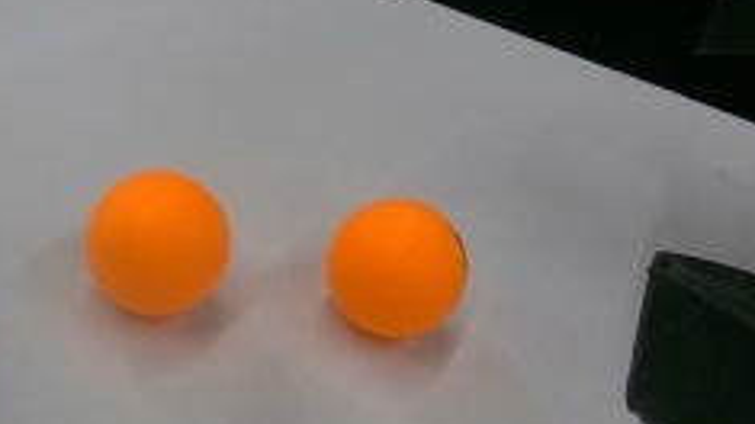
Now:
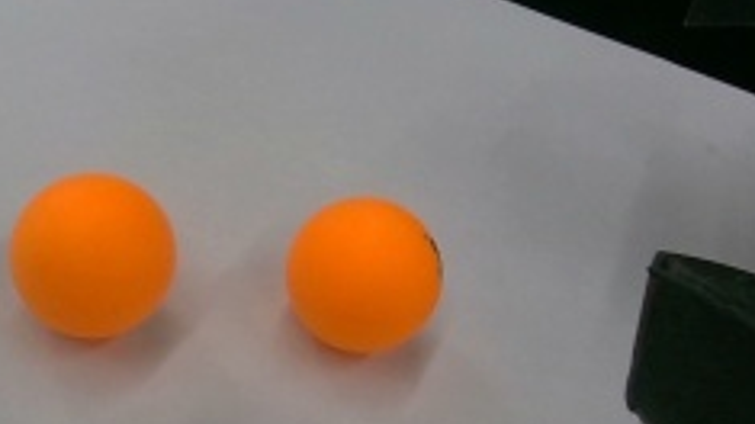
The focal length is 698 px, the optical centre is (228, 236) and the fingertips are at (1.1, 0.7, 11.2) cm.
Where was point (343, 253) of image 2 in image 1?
[378, 247]
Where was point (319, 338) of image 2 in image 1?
[355, 324]
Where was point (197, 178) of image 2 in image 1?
[243, 186]
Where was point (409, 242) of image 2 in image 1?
[438, 238]
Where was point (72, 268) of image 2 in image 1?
[142, 250]
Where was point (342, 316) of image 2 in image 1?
[376, 304]
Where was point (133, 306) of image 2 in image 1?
[192, 289]
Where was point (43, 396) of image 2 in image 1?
[106, 368]
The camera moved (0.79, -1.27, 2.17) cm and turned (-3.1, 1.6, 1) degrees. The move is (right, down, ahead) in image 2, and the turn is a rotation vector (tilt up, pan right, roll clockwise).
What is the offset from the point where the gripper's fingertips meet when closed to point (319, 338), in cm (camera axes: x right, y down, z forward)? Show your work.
Match in image 1: (355, 324)
Lens distortion: small
Corrected for the turn = (355, 324) rotated by (3.1, -1.6, -1) degrees = (336, 284)
Parallax in y = 284 − 338 = -54 px
Pixels from centre = 284 − 236 = 48 px
Depth = (focal length × move down − pixels from centre × move ahead) / parallax = (698 × (-1.27) − 48 × 2.17) / (-54) = (-886.46 − 104.16) / (-54) = -990.62 / (-54) = 18.3 cm
Right of the camera = (x − centre x) × depth / focal length = (319 − 228) × 18.3 / 698 = 2.4 cm
Down from the camera = (y − centre y) × depth / focal length = (338 − 236) × 18.3 / 698 = 2.7 cm
Offset = (right, down, depth) − fingertips = (2.4, 2.7, 18.3) − (1.1, 0.7, 11.2) = (1.3, 2.0, 7.1) cm
Between the fingers? no
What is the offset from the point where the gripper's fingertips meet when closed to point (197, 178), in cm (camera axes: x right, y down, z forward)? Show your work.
Match in image 1: (243, 186)
Lens distortion: small
Corrected for the turn = (243, 186) rotated by (3.1, -1.6, -1) degrees = (222, 148)
Parallax in y = 148 − 178 = -30 px
Pixels from centre = 148 − 236 = -88 px
Depth = (focal length × move down − pixels from centre × move ahead) / parallax = (698 × (-1.27) − (-88) × 2.17) / (-30) = (-886.46 − (-190.96)) / (-30) = -695.5 / (-30) = 23.2 cm
Right of the camera = (x − centre x) × depth / focal length = (197 − 228) × 23.2 / 698 = -1.0 cm
Down from the camera = (y − centre y) × depth / focal length = (178 − 236) × 23.2 / 698 = -1.9 cm
Offset = (right, down, depth) − fingertips = (-1.0, -1.9, 23.2) − (1.1, 0.7, 11.2) = (-2.1, -2.6, 12.0) cm
Between the fingers? no
